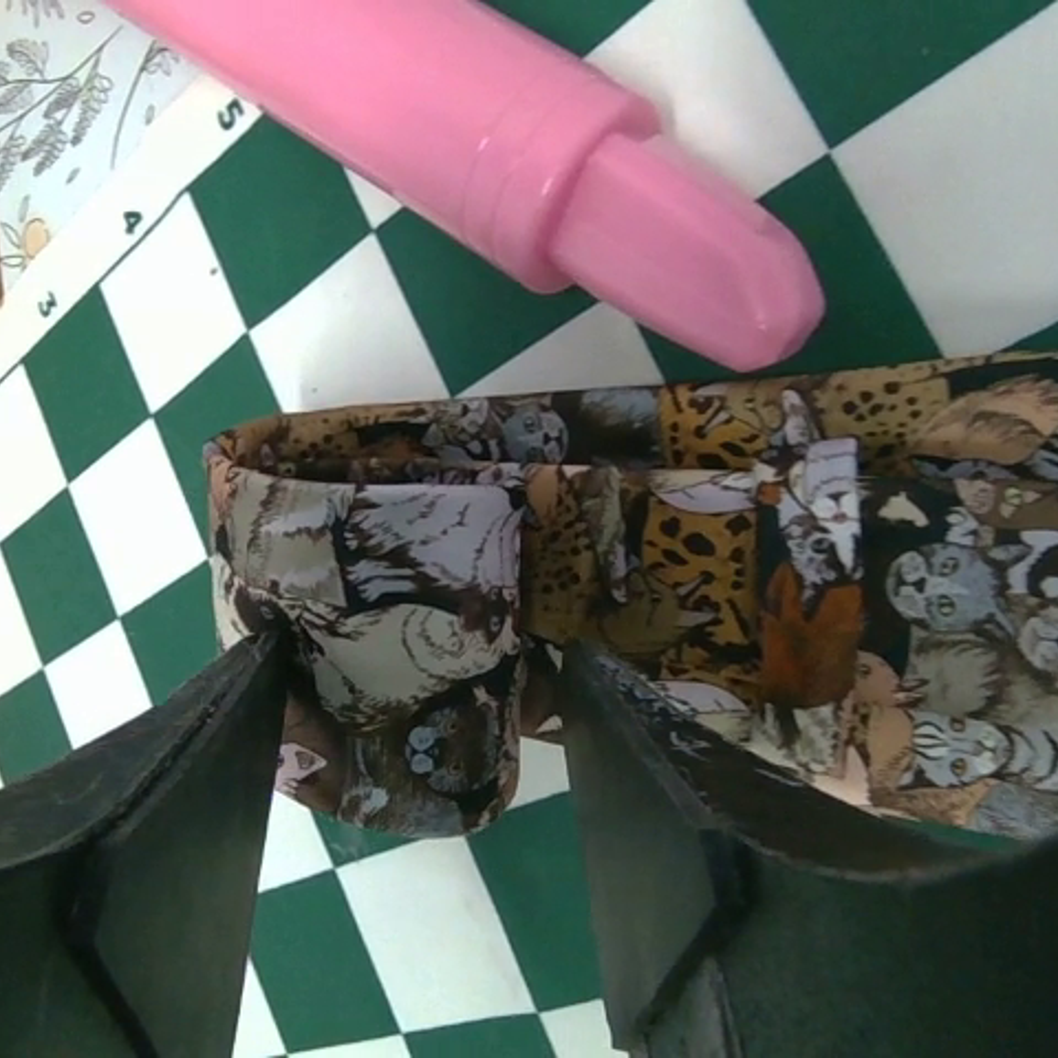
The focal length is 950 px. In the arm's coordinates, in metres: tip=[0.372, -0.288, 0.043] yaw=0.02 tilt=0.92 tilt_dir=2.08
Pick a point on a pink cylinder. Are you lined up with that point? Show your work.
Pink cylinder: pixel (532, 133)
Going straight down, the gripper lands at: (422, 658)
Gap right in the picture ≈ 0.020 m
Gap up in the picture ≈ 0.077 m
Picture right, in the arm's axes = (cos(yaw), sin(yaw)) = (cos(0.02), sin(0.02)) = (1.000, 0.020)
Picture up, in the arm's axes = (-sin(yaw), cos(yaw)) = (-0.020, 1.000)
Move = gap right × picture right + gap up × picture up = 0.020 × (1.000, 0.020) + 0.077 × (-0.020, 1.000) = (0.018, 0.077) m
Goal = tip + move = (0.372, -0.288) + (0.018, 0.077) = (0.390, -0.211) m
Distance to move = √(0.018² + 0.077²) = 0.079 m
Lined up (within 0.02 m)? 0.079 ≥ 0.02, so no
